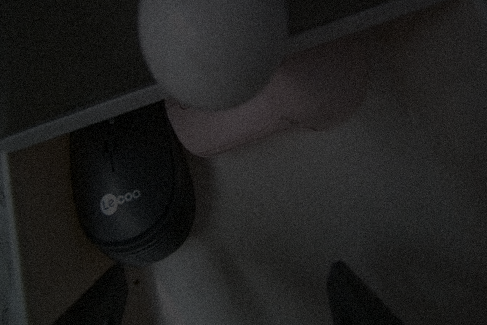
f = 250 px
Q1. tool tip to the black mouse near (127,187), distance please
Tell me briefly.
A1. I estimate 7.1 cm.

